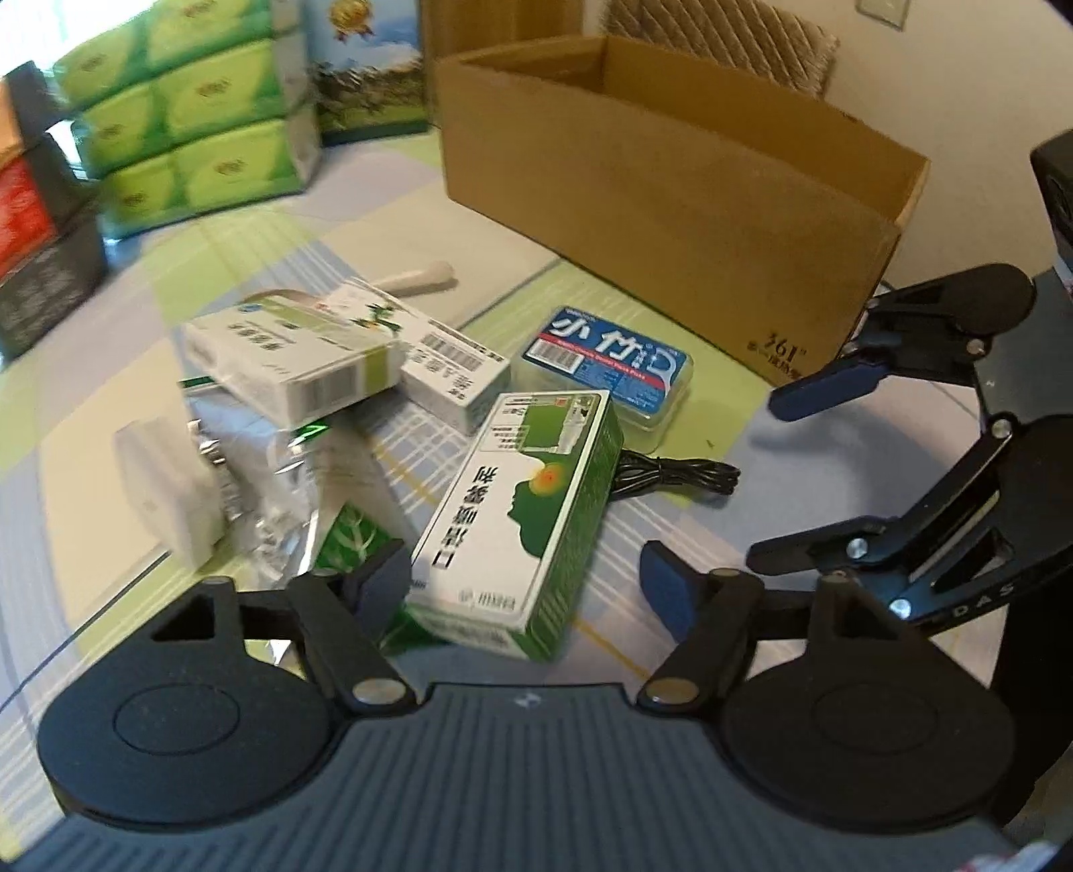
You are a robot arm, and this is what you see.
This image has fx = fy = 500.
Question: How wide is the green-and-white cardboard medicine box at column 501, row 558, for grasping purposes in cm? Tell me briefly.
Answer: 6.0 cm or so.

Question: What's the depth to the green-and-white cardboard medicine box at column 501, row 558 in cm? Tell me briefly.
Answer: About 16.5 cm from the camera.

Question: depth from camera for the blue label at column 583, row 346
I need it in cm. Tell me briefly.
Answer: 25.3 cm, roughly.

